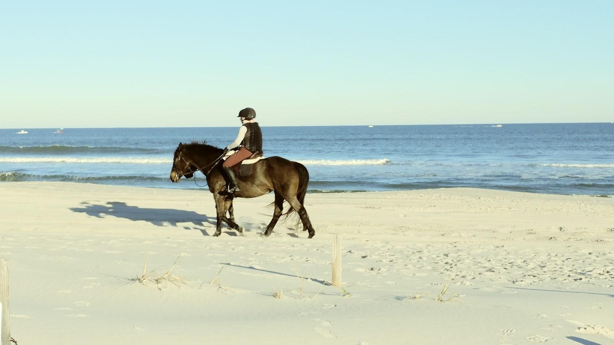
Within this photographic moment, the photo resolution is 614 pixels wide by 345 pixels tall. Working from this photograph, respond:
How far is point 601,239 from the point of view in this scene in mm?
10523

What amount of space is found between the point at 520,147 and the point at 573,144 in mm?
10067

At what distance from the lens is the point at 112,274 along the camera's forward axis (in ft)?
22.0

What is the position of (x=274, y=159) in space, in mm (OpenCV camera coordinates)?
(-634, -256, 10359)

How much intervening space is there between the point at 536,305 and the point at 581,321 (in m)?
0.55

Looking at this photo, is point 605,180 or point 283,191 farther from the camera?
point 605,180

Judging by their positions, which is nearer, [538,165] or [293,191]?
[293,191]

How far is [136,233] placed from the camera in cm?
1078

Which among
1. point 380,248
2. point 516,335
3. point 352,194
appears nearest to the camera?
point 516,335

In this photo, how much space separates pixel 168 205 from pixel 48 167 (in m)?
23.3

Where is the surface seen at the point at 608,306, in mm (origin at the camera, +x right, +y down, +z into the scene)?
(3049, 1362, 5430)

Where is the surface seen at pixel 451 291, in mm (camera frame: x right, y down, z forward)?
(1681, 1379, 6223)

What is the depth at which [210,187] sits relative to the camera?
10680 millimetres

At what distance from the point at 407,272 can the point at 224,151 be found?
4.71 metres

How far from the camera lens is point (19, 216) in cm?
1287

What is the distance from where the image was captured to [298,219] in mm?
10695

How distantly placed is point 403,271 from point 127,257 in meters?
4.15

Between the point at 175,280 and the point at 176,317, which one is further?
the point at 175,280

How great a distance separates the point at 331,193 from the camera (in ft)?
67.1

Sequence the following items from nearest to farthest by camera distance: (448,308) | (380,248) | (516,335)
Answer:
(516,335), (448,308), (380,248)

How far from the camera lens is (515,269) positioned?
7.64 m

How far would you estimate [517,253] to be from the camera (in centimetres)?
888

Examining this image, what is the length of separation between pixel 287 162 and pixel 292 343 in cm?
619
